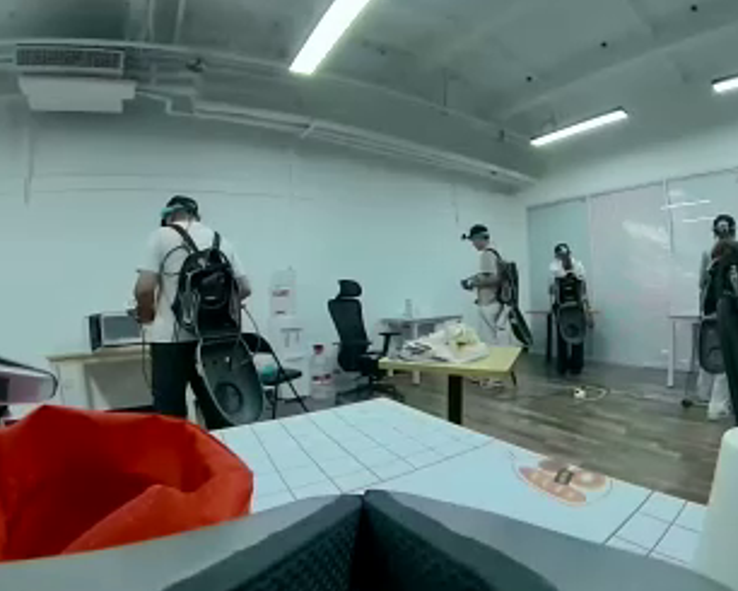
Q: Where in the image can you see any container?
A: (85,478)
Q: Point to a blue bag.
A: This image doesn't seem to have a blue bag in it.
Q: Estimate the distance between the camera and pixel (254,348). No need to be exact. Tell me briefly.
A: Somewhere near 9 ft.
